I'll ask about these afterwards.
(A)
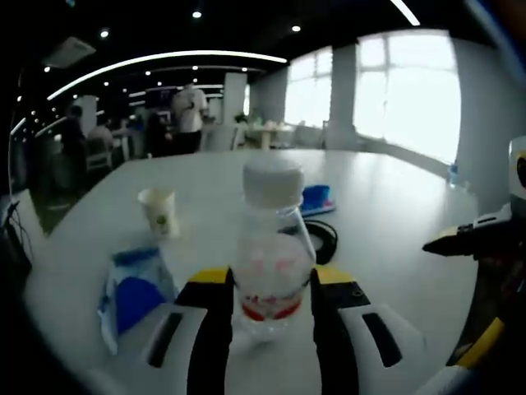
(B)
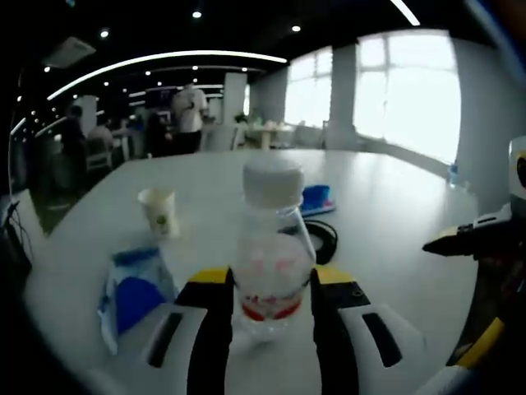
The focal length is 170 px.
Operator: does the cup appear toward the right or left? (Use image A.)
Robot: Left
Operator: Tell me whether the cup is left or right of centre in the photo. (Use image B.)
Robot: Left
